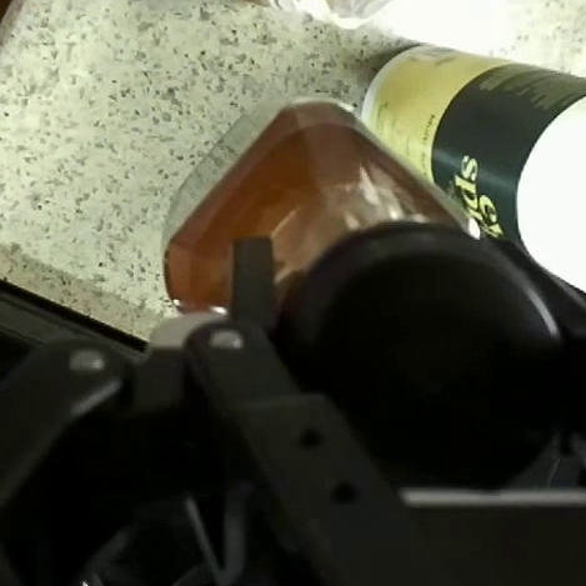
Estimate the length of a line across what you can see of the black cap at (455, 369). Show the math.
Actual span ≈ 4.3 cm
Edge pixels: (334, 247), (536, 450)
Span in pixels = sqrt((536 - 334)^2 + (450 - 247)^2) = 286 px
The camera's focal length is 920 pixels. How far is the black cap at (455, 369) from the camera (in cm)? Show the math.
Distance = focal length * actual span / span in pixels = 920 * 4.3 / 286 = 13.8 cm
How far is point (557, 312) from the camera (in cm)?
13.9
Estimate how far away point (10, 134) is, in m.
0.503
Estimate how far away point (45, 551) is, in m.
0.099
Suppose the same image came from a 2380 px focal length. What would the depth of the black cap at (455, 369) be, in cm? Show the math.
Distance = focal length * actual span / span in pixels = 2380 * 4.3 / 286 = 35.8 cm
